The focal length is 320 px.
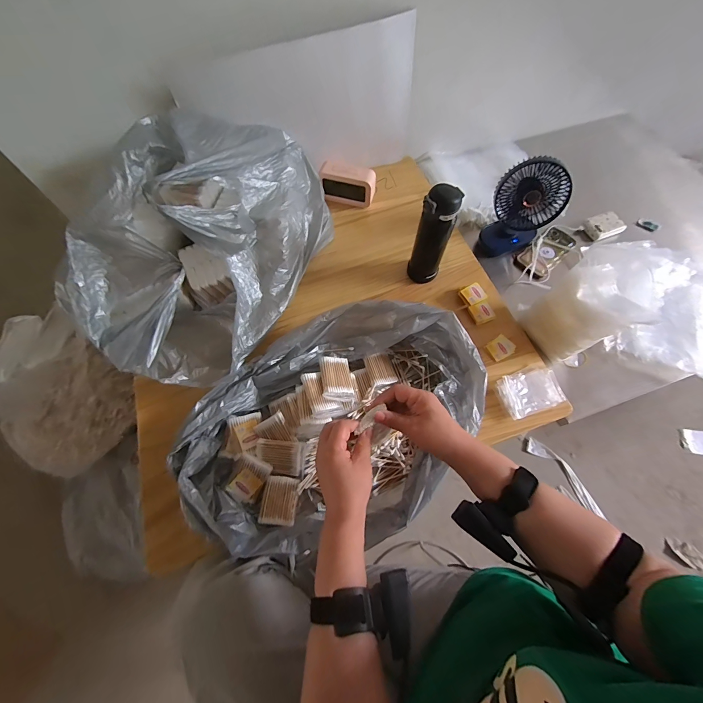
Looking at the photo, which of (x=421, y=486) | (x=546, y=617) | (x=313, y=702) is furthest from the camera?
(x=421, y=486)

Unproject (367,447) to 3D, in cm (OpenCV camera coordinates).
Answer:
(2.1, 12.5, 42.0)

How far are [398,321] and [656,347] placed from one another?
578mm

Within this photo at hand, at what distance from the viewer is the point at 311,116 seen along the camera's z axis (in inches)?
28.65

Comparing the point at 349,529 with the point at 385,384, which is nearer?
the point at 349,529

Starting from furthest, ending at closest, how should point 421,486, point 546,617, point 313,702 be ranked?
point 421,486 > point 546,617 > point 313,702

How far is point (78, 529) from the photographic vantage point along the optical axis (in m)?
0.84

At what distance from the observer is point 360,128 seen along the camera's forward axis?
78.4cm

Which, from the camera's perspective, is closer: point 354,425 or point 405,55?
point 354,425

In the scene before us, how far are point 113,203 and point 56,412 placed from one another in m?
0.60

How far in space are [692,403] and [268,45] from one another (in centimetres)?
156.6

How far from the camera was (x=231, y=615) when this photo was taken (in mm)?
391

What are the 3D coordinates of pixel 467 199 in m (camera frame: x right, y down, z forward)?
(0.306, -0.400, 0.850)

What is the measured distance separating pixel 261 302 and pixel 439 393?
375 millimetres

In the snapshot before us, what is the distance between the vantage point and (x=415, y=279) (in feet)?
2.37

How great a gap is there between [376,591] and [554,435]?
97.5 centimetres

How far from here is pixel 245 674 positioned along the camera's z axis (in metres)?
0.37

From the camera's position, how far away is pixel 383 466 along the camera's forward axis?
0.55 meters

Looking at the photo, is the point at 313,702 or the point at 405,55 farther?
the point at 405,55

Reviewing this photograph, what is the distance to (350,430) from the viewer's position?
0.42 meters

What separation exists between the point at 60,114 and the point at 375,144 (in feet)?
2.12

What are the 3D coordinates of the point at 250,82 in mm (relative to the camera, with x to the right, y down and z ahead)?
(-203, -540, 649)

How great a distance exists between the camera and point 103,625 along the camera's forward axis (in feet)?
2.93
